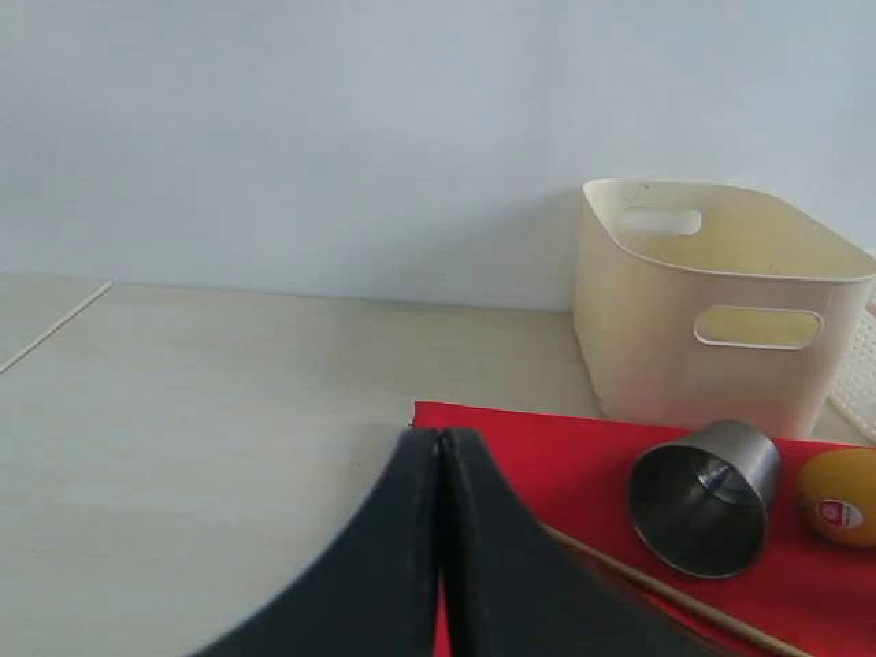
Quick one: is the cup at 705,496 under 20 cm wide? yes
Please give distance of the cup at 705,496 from the bin at 726,307. I need it in cm. 11.7 cm
The bin at 726,307 — depth? I need it in cm. 42.9 cm
